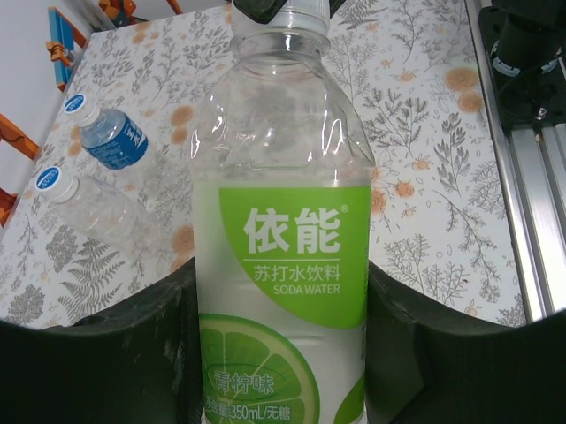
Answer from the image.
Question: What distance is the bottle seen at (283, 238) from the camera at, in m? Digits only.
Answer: 0.093

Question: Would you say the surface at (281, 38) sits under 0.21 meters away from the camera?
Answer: yep

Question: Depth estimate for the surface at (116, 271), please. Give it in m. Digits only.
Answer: 0.459

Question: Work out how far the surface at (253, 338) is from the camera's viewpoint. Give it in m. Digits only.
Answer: 0.094

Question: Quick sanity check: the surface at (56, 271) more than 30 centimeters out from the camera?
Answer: yep

